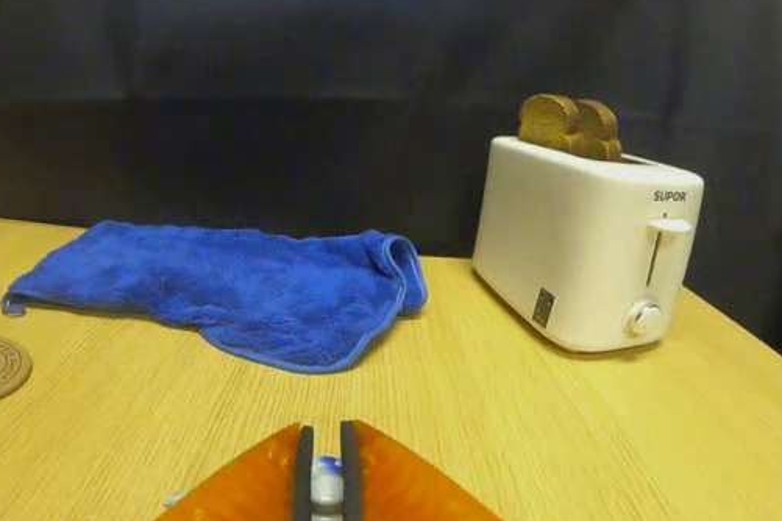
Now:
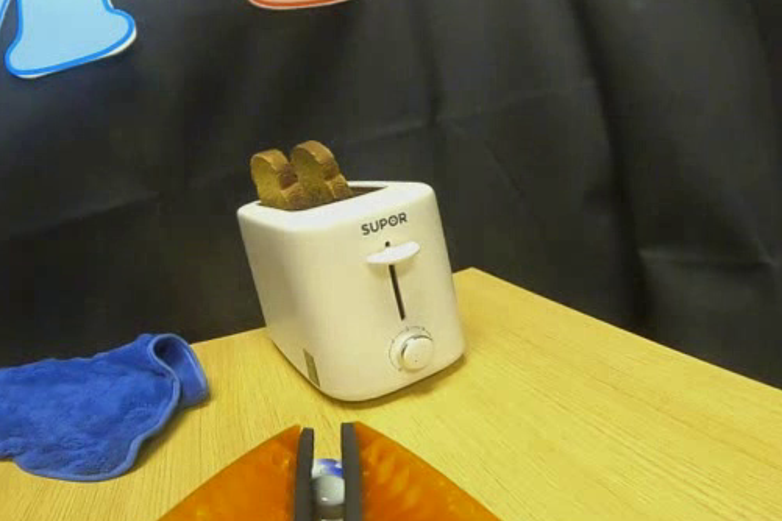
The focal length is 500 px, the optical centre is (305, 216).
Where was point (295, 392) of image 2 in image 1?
[507, 328]
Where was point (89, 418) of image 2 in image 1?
[304, 303]
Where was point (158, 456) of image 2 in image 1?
[375, 359]
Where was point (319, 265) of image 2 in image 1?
[607, 213]
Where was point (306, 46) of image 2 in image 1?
[578, 12]
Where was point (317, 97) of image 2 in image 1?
[581, 62]
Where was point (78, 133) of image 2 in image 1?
[357, 22]
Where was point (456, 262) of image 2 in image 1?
hidden
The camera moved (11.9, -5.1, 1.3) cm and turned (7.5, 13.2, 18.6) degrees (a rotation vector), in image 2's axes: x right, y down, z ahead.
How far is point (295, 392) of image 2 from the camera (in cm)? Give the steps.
In image 1: (507, 328)
Lens distortion: too large to triangulate
Depth by eye ≈ 38.4 cm
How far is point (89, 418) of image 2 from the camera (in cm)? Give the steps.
In image 1: (304, 303)
Lens distortion: too large to triangulate
Depth by eye ≈ 34.7 cm
